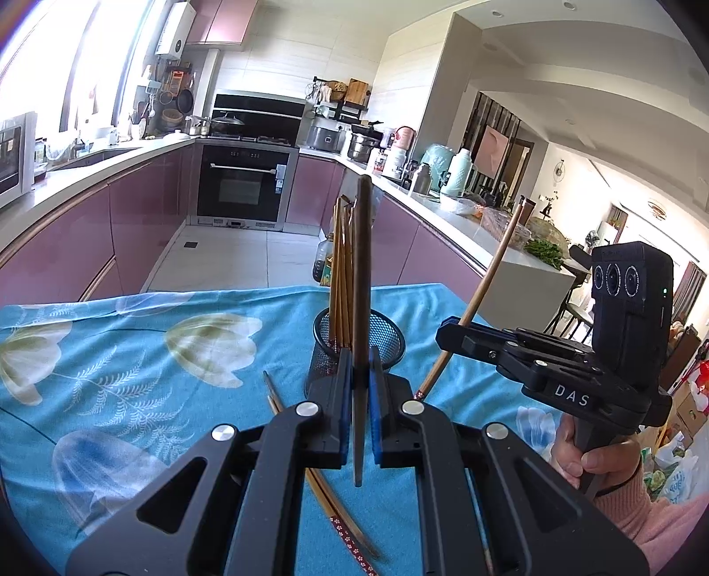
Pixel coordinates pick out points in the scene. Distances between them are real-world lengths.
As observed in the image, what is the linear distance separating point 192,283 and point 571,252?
3485mm

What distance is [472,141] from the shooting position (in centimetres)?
308.3

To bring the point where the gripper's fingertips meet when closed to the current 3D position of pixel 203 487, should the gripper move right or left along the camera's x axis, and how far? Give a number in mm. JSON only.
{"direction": "left", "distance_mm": 36}

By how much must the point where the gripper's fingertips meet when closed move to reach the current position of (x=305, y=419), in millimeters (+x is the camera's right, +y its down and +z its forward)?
(-15, 5, -57)

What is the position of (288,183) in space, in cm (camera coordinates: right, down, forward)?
(-59.2, -88.3, 218.9)

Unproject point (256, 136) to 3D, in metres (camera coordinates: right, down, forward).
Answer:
(-0.940, -1.394, 2.141)

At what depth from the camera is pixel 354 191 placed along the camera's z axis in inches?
74.27

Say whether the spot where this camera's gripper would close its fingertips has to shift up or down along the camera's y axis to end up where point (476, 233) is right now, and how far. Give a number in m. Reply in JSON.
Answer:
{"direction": "up", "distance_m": 0.220}

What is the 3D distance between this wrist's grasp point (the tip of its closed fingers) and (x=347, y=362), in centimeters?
2.1

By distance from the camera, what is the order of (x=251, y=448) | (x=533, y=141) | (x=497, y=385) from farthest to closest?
(x=533, y=141), (x=497, y=385), (x=251, y=448)

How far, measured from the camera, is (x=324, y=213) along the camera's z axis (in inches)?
96.37

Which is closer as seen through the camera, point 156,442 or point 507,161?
point 156,442

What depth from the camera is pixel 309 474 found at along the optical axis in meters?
0.204

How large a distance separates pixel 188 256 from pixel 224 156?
887mm

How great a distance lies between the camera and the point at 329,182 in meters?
2.298

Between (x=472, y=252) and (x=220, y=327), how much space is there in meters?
0.701

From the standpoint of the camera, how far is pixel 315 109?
7.525ft

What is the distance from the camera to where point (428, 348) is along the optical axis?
0.411 m

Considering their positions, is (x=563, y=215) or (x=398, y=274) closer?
(x=398, y=274)

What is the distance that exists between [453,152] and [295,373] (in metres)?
1.699

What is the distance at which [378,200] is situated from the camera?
58.62 inches

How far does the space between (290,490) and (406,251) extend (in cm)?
113.7

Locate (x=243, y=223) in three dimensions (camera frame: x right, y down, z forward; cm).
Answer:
(-102.6, -56.7, 226.6)

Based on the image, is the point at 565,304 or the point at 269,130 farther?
the point at 269,130

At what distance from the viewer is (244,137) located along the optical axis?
200.5 centimetres

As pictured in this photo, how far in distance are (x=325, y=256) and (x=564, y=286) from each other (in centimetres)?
139.4

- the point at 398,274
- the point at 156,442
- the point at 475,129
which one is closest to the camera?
the point at 156,442
